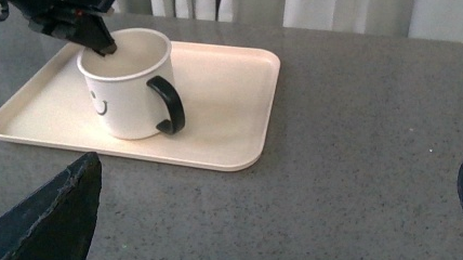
<question>What's the physical length of the mug @ x=128, y=92?</question>
<answer>122 mm</answer>
<question>Looking at the mug @ x=128, y=92, how wide is it?</question>
<answer>86 mm</answer>
<question>Tell me the distance between the plate @ x=224, y=131 and the mug @ x=128, y=92.</question>
<answer>115 mm</answer>
